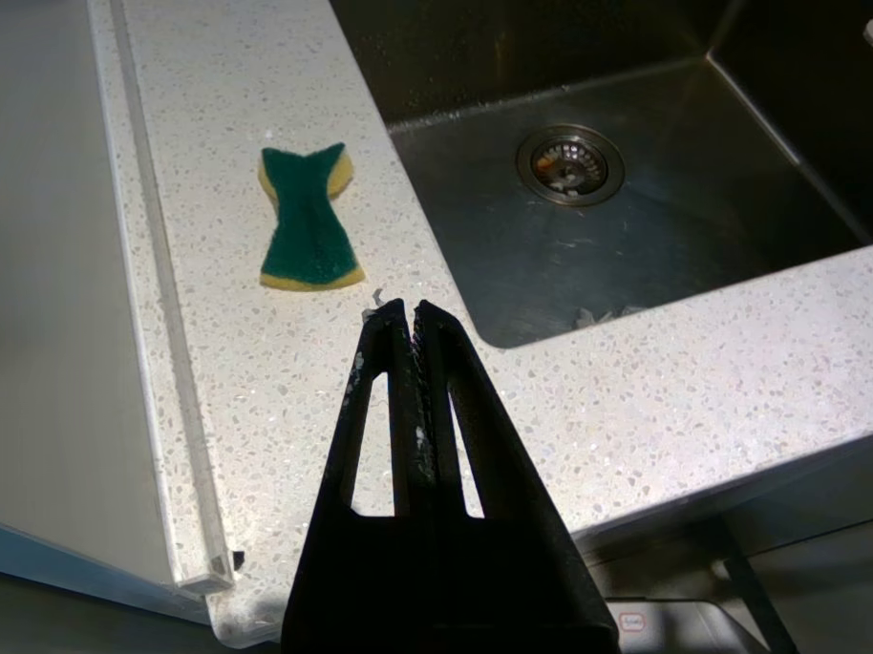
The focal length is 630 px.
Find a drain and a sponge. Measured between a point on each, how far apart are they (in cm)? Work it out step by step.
Drain: pixel (570, 163), depth ≈ 66.9 cm
Sponge: pixel (311, 263), depth ≈ 32.1 cm
Gap across the image ≈ 29.8 cm
Depth gap = 66.9 − 32.1 = 34.8 cm
Straight-line distance = √(gap across the image² + depth gap²) = √(29.8² + 34.8²) = 45.8 cm
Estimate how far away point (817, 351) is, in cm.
32.1
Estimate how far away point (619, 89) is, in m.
0.71
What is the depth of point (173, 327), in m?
0.30
